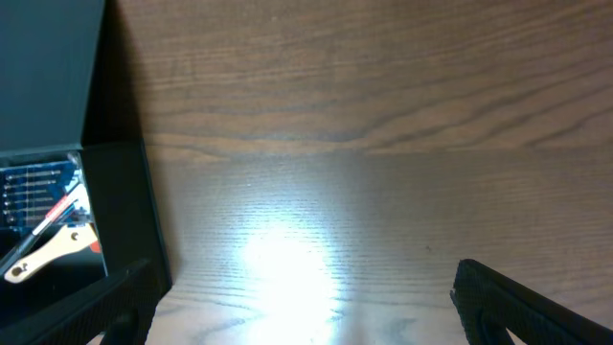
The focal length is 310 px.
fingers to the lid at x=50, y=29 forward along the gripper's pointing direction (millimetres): 262
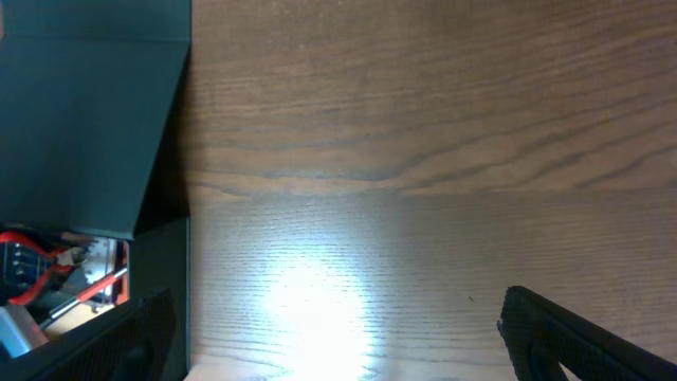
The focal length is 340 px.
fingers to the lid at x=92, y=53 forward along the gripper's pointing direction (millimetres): 264
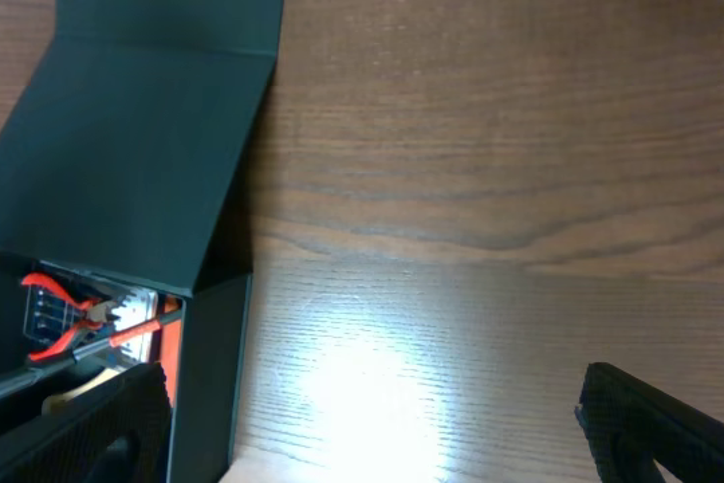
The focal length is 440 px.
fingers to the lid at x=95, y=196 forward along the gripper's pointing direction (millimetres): 203
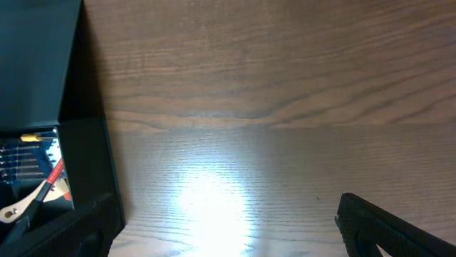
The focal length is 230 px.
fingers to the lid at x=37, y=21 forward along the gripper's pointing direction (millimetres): 273
